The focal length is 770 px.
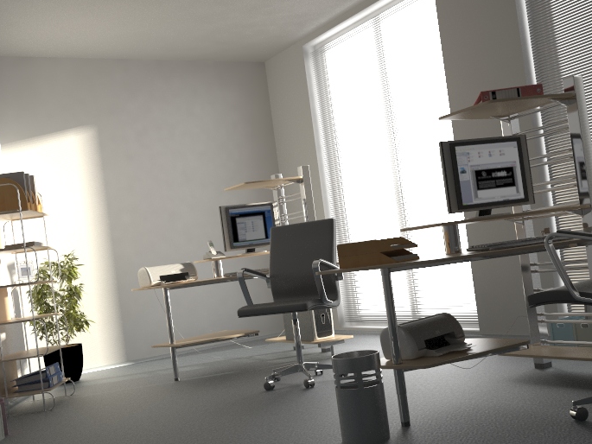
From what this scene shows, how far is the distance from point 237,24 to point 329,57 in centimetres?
112

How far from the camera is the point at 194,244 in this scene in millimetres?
7855

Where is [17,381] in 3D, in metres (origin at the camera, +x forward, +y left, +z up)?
(5.34, 1.93, -1.11)

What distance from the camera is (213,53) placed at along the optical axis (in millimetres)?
7918

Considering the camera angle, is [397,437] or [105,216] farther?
[105,216]

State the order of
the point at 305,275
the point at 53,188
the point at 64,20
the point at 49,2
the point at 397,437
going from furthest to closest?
the point at 53,188 > the point at 64,20 > the point at 49,2 > the point at 305,275 > the point at 397,437

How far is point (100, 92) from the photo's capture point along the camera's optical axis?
7.53 meters

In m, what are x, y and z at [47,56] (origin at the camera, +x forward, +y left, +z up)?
(7.30, 2.33, 1.56)

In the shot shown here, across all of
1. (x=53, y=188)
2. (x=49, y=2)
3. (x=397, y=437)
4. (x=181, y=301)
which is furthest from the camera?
(x=181, y=301)

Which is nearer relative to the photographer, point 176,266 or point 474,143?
point 474,143

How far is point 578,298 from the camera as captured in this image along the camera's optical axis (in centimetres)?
294

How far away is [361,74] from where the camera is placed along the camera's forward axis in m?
7.10

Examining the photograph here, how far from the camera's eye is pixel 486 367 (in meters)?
4.62

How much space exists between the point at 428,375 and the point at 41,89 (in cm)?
467

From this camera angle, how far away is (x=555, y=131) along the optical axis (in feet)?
13.6

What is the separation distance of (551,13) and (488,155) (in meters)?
1.77

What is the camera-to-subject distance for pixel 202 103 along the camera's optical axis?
8.07 m

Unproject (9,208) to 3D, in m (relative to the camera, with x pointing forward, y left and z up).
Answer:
(5.43, 2.01, 0.09)

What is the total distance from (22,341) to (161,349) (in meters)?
1.71

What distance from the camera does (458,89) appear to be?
5.93 m

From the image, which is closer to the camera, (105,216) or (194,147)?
(105,216)

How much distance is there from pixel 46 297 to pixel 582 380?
4.46 m

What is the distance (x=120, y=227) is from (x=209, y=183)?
1.06 m
